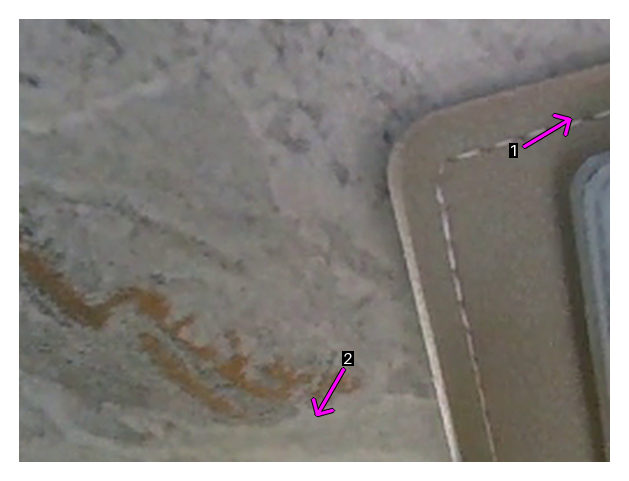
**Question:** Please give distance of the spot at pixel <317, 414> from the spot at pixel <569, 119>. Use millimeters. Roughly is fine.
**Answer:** 34 millimetres

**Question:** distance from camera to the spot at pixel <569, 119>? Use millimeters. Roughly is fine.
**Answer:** 74 millimetres

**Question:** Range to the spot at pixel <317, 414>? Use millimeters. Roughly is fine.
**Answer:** 82 millimetres

